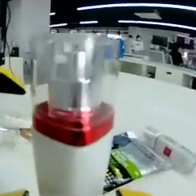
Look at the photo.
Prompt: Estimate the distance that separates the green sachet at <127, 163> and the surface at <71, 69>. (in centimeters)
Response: I get 20.3 centimeters.

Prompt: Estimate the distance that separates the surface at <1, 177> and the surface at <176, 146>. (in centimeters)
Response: I get 26.4 centimeters.

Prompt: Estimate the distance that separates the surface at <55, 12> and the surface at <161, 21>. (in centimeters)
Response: I get 361.3 centimeters.

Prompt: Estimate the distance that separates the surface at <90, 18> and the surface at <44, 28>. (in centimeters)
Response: I get 173.7 centimeters.

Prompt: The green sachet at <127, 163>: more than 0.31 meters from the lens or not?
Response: no

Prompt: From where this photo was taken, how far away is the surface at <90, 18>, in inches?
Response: Somewhere near 213.1 inches.

